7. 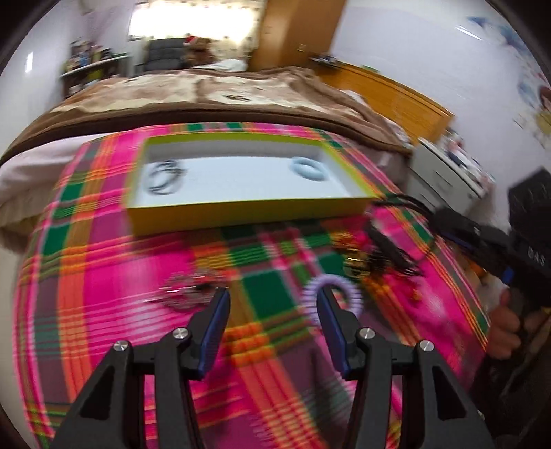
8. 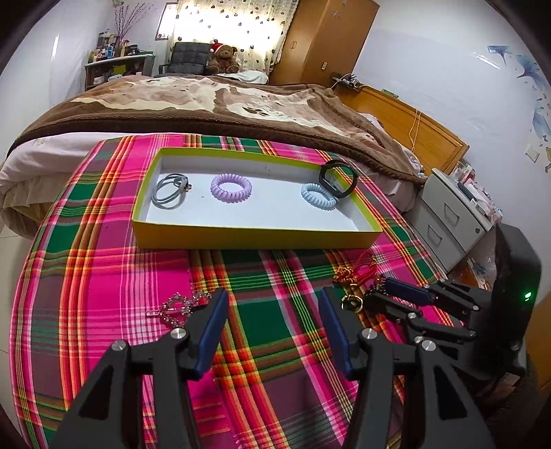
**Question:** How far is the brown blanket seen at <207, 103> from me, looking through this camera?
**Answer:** The brown blanket seen at <207, 103> sits about 28.3 in away.

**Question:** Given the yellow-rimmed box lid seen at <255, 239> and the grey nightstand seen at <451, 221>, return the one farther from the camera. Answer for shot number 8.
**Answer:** The farther one is the grey nightstand.

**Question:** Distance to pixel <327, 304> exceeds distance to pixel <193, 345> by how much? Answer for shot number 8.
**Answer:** Pixel <327, 304> is 1.2 in farther back.

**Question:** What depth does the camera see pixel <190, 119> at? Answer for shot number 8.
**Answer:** About 17.5 in.

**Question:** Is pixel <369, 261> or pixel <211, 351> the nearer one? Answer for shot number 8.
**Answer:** Looks like pixel <211, 351>.

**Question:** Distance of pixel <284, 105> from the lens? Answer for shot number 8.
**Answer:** Depth: 43.6 in.

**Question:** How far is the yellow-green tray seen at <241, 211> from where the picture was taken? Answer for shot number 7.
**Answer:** I'd estimate 7.3 in.

